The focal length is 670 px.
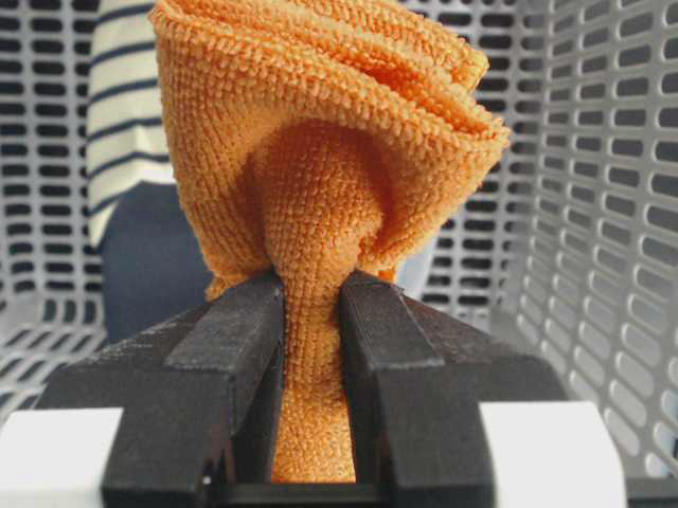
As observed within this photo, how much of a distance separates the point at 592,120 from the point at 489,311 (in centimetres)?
16.2

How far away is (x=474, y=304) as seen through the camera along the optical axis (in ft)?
1.595

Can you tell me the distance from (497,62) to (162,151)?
0.233m

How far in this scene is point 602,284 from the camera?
0.359m

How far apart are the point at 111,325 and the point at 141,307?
0.071ft

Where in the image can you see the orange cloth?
(318, 159)

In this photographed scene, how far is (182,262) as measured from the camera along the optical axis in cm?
38.3

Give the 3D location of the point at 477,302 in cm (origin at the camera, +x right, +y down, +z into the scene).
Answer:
(10.9, 3.8, 48.7)

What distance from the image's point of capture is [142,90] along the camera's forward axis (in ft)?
1.069

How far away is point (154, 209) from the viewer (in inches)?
14.71

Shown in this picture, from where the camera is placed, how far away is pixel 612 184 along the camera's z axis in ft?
1.131

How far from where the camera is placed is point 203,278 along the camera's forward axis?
0.385 m

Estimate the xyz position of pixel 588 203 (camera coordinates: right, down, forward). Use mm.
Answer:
(144, -25, 371)

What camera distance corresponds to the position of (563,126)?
0.395 m
